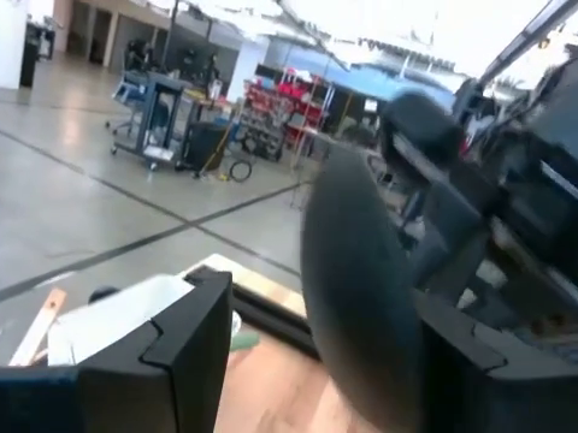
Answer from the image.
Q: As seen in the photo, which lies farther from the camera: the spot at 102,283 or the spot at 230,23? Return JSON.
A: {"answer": "spot at 230,23"}
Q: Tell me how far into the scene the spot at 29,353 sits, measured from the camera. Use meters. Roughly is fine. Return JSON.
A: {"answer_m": 0.3}
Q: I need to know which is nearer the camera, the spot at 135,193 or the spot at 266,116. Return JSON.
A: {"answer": "spot at 135,193"}
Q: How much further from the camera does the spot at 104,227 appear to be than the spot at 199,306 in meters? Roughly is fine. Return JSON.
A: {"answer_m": 2.5}
